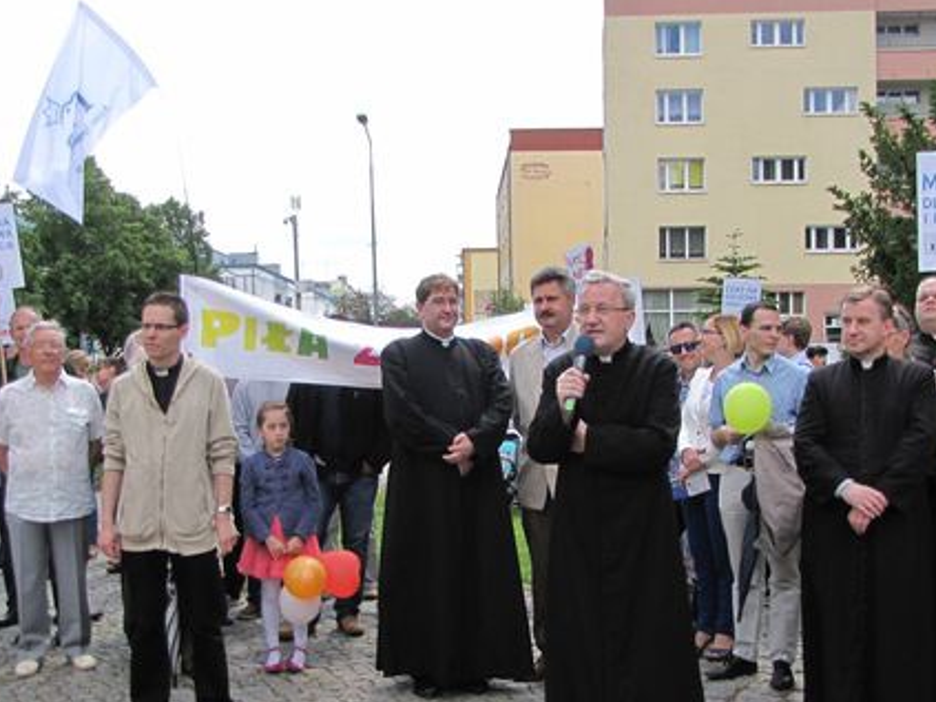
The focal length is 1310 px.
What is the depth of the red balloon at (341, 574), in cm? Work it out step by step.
Edges: (341, 549), (341, 599)
Real size ≈ 31.1 cm
Apparent size = 599 - 549 = 50 px
Depth = focal length · real size / apparent size = 1310 · 31.1 / 50 = 814.8 cm
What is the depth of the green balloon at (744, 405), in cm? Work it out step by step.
Edges: (747, 381), (747, 436)
Real size ≈ 30.4 cm
Apparent size = 436 - 381 = 55 px
Depth = focal length · real size / apparent size = 1310 · 30.4 / 55 = 724.1 cm
